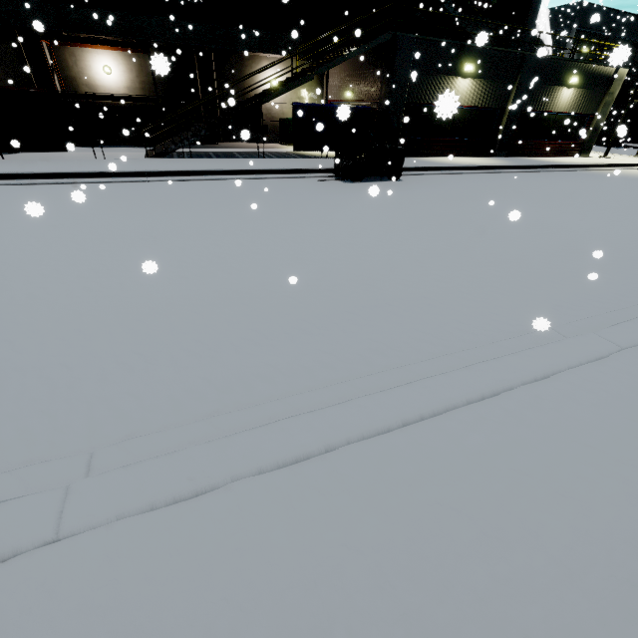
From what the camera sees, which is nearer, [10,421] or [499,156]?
[10,421]

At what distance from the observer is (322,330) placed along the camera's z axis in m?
3.90

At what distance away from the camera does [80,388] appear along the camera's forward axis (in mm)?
2953

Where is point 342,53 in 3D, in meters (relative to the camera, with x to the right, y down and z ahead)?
(1.08, -12.27, 14.73)

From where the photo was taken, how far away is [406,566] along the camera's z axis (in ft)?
5.56

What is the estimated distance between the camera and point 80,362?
3252mm

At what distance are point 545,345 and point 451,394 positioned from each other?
4.83 feet

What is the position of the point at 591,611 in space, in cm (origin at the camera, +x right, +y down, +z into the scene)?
(134, 144, 157)

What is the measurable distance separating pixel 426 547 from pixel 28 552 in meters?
2.12

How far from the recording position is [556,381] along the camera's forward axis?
2938 millimetres

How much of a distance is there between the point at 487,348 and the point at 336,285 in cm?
225

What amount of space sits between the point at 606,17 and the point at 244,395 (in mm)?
70963

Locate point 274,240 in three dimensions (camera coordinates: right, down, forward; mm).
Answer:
(-894, -1576, 6426)

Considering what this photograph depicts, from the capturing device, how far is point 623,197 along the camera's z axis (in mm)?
11859

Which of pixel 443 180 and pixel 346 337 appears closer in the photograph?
pixel 346 337

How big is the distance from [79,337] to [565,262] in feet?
26.3

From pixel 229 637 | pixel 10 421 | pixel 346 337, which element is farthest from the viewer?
pixel 346 337

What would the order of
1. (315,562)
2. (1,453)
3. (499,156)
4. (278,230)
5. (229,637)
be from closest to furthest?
(229,637) → (315,562) → (1,453) → (278,230) → (499,156)

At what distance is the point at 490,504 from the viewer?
198cm

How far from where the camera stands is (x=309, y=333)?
385cm

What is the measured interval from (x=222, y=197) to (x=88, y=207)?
3273 mm

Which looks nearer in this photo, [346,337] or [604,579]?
[604,579]

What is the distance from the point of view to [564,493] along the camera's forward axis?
2.05 m
